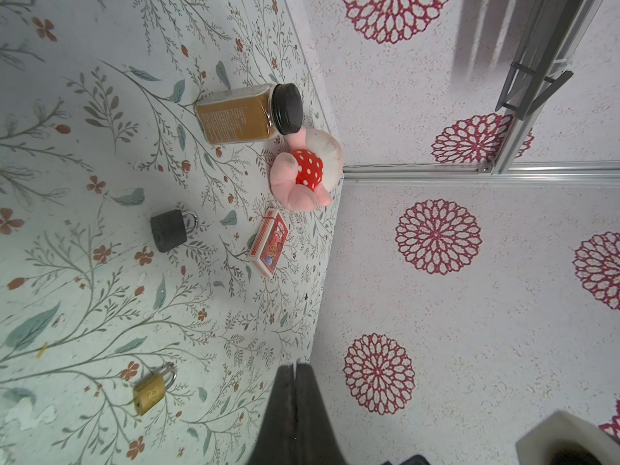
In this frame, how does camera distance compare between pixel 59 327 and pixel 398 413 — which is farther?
pixel 398 413

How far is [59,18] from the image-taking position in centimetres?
15.9

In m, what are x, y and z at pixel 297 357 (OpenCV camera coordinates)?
(-0.032, 0.265, 0.592)

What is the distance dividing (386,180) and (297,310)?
19.27 inches

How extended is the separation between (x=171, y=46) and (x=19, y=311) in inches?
9.20

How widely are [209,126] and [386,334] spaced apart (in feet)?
2.078

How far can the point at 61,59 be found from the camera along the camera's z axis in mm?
162

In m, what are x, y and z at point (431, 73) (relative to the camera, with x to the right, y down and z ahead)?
(0.246, -0.303, 0.542)

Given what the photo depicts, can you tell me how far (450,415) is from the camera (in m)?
0.600

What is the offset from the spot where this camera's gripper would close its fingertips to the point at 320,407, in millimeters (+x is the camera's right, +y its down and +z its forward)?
(9, -5, -22)

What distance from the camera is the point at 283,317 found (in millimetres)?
506

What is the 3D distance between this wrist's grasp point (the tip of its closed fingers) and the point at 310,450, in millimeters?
36

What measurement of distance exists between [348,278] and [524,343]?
413 millimetres

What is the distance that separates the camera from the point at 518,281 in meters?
0.642

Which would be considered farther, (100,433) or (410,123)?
(410,123)

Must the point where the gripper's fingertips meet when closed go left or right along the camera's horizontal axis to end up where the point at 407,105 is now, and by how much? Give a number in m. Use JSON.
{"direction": "right", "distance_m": 0.233}

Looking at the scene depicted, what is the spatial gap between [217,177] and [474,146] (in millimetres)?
669

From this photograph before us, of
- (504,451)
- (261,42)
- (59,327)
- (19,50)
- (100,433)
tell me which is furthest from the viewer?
(504,451)

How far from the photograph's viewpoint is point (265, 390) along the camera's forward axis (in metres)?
0.463

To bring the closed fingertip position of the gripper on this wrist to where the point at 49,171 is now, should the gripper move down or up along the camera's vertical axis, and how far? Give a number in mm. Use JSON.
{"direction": "up", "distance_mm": 88}

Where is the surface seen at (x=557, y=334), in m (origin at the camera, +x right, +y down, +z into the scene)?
(0.523, 0.203, 0.587)

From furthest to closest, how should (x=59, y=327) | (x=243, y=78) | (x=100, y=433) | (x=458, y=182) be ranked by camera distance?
1. (x=458, y=182)
2. (x=243, y=78)
3. (x=100, y=433)
4. (x=59, y=327)

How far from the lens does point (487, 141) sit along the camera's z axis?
0.665m

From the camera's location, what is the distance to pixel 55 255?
0.168 meters

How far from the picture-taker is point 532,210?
26.91 inches

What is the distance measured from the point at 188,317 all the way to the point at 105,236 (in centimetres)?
12.4
